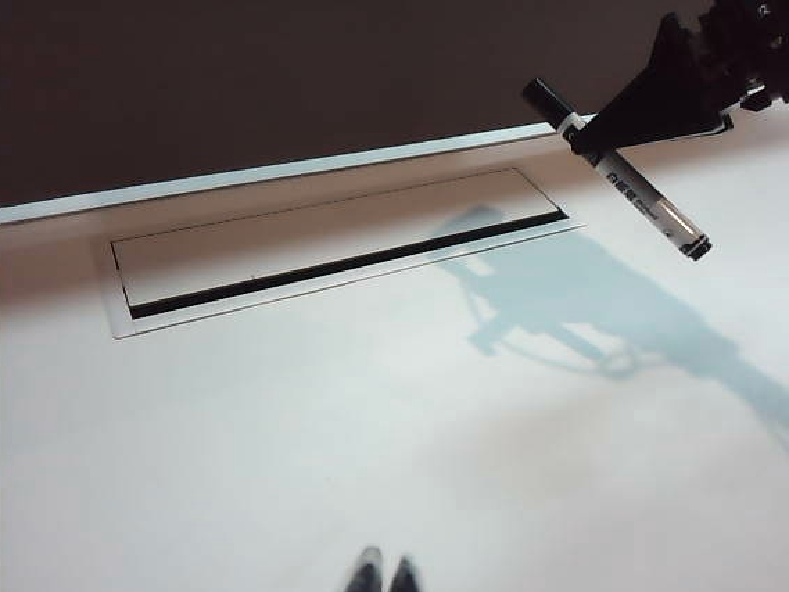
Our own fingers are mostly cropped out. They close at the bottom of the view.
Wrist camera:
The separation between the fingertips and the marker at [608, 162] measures 324 millimeters.
